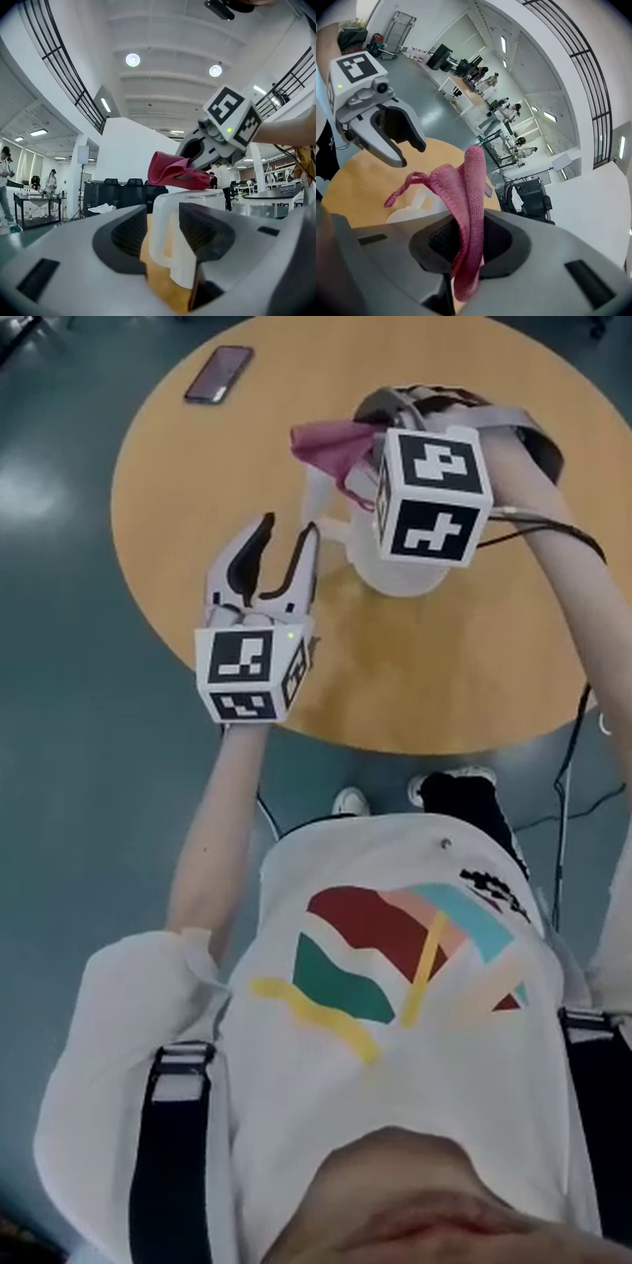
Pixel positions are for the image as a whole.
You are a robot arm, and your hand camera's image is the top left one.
Which is nearer to the camera, would you say: point column 88, row 119 or the crumpled red cloth located at column 174, row 171?
1. the crumpled red cloth located at column 174, row 171
2. point column 88, row 119
Answer:
1
does the camera sit more than 5 m from point column 96, row 109
1. No
2. Yes
Answer:
1
Measure the straight-line distance from the crumpled red cloth located at column 174, row 171 to point column 171, row 129.
1. 3.85 m
2. 7.01 m
Answer:
2
Camera-to-point column 122, row 77 range?
1. 6.22 m
2. 3.72 m
Answer:
2
Point column 179, row 163 is how far from the camera?
1. 0.58 m
2. 0.18 m
3. 0.32 m
Answer:
2
Which sits closer to the camera, point column 149, row 189 or point column 204, row 120, in this frame?
1. point column 149, row 189
2. point column 204, row 120
Answer:
2
distance camera point column 171, row 129
1. 24.64 m
2. 47.02 m
3. 6.77 m
4. 12.91 m
Answer:
3
how far is point column 88, row 119 from point column 149, row 189 in real life
1. 6.20 m
2. 3.13 m
3. 1.58 m
4. 0.80 m
Answer:
2
